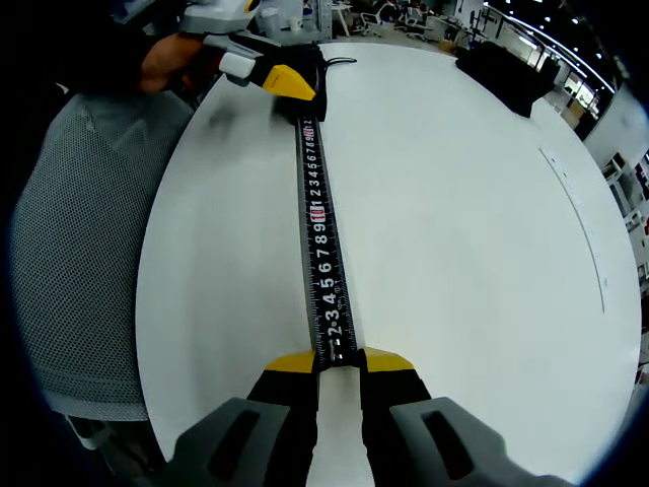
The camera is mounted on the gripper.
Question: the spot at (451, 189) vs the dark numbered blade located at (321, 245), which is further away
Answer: the spot at (451, 189)

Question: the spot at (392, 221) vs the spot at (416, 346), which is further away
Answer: the spot at (392, 221)

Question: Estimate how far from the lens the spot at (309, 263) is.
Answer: I'd estimate 13.5 centimeters.

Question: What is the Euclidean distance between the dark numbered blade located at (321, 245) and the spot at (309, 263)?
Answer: It comes to 1.5 centimeters.

